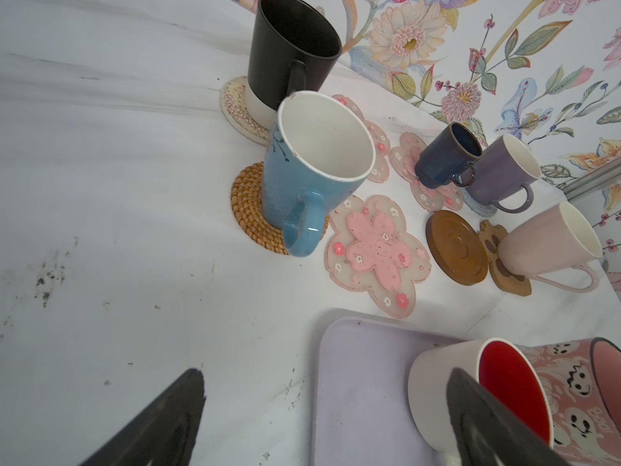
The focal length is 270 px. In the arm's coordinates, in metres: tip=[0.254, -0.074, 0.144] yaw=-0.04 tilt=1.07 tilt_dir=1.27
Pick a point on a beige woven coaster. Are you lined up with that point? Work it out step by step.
Beige woven coaster: at (245, 190)
Where the gripper would land if lowered vertically: (242, 400)
Offset right in the picture ≈ -0.024 m
Offset up in the picture ≈ 0.172 m
Picture right, in the arm's axes = (cos(yaw), sin(yaw)) = (cos(-0.04), sin(-0.04)) = (0.999, -0.040)
Picture up, in the arm's axes = (-sin(yaw), cos(yaw)) = (0.040, 0.999)
Move = offset right × picture right + offset up × picture up = -0.024 × (0.999, -0.040) + 0.172 × (0.040, 0.999) = (-0.017, 0.173) m
Target = tip + move = (0.254, -0.074) + (-0.017, 0.173) = (0.237, 0.099) m
Length of the move = √((-0.017)² + 0.173²) = 0.174 m
Lined up (within 0.02 m)? 0.174 ≥ 0.02, so no
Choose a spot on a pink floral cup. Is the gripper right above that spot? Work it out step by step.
Pink floral cup: at (610, 431)
Where the gripper would land if lowered vertically: (242, 400)
Offset right in the picture ≈ 0.238 m
Offset up in the picture ≈ -0.020 m
Picture right, in the arm's axes = (cos(yaw), sin(yaw)) = (cos(-0.04), sin(-0.04)) = (0.999, -0.040)
Picture up, in the arm's axes = (-sin(yaw), cos(yaw)) = (0.040, 0.999)
Move = offset right × picture right + offset up × picture up = 0.238 × (0.999, -0.040) + (-0.020) × (0.040, 0.999) = (0.237, -0.029) m
Target = tip + move = (0.254, -0.074) + (0.237, -0.029) = (0.491, -0.103) m
Length of the move = √(0.237² + (-0.029)²) = 0.239 m
Lined up (within 0.02 m)? 0.239 ≥ 0.02, so no
